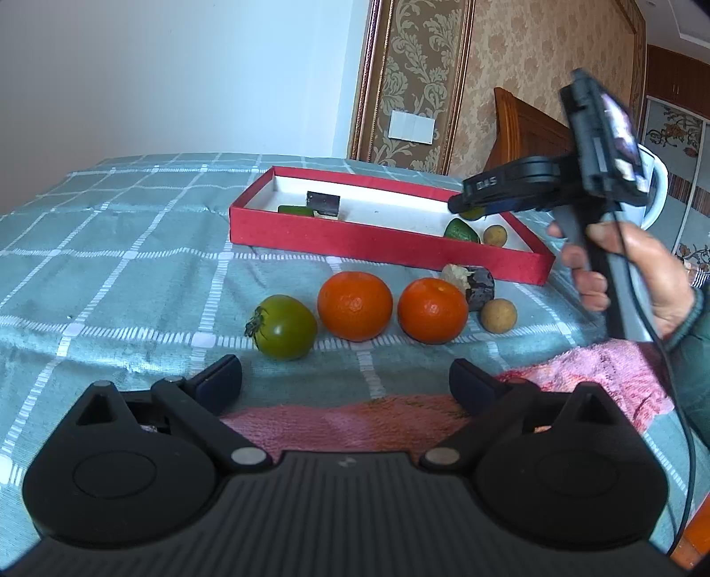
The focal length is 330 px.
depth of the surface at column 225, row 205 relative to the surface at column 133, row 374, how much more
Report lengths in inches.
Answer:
8.6 inches.
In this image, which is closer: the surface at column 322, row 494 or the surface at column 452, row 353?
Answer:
The surface at column 322, row 494.
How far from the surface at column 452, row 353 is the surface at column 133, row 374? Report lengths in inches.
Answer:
7.0 inches.
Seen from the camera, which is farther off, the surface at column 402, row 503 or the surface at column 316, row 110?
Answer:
The surface at column 316, row 110.
